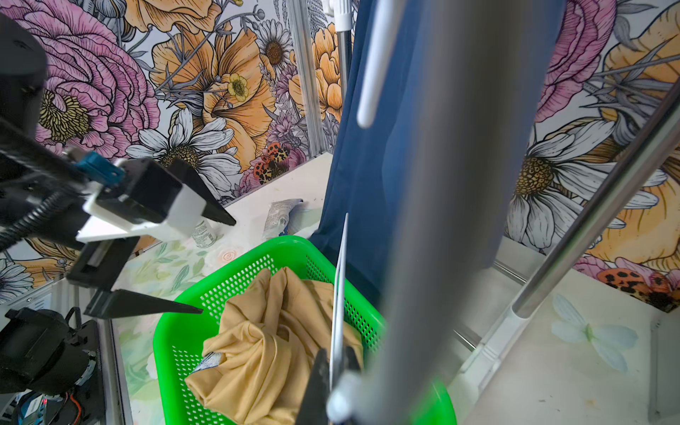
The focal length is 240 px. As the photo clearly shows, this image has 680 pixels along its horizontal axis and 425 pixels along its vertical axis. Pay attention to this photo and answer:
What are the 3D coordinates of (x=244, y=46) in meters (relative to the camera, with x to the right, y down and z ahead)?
(-0.232, -0.426, 0.618)

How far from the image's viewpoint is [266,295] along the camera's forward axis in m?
0.359

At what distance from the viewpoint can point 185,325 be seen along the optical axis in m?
0.374

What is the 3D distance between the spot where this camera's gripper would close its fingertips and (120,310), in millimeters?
191

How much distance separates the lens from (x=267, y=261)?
17.57 inches

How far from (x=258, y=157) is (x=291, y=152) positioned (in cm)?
12.8

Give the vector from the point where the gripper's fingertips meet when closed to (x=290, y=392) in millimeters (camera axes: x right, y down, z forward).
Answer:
(-48, 120, 161)

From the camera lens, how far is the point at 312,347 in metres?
0.304

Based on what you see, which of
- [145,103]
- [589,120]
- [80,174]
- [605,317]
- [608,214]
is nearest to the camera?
[80,174]

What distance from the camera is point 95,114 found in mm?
498

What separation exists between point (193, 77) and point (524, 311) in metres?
0.792

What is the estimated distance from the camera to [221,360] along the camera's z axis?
28.4 cm

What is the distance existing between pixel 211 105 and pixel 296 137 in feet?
0.942

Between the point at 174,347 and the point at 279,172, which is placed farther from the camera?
the point at 279,172

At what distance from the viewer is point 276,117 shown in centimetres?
75.9

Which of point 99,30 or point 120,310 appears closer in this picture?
point 120,310

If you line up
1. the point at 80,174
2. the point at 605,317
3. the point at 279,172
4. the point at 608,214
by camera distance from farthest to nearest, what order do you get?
1. the point at 279,172
2. the point at 605,317
3. the point at 608,214
4. the point at 80,174

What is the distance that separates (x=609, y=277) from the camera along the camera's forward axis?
1.402 ft

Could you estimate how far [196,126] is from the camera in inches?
24.67

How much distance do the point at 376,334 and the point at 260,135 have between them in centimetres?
64.8

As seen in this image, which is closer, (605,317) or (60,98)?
(605,317)

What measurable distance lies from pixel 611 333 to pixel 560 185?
22.9cm

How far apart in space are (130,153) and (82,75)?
0.153 m

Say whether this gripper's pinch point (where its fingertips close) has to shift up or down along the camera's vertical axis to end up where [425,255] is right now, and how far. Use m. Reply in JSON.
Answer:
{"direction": "up", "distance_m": 0.044}

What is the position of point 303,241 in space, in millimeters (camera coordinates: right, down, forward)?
(-57, 33, 440)

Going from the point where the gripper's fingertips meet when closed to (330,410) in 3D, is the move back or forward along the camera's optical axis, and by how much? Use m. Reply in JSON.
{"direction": "back", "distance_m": 0.029}

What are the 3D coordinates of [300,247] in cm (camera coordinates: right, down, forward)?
(-6.2, 4.4, 44.2)
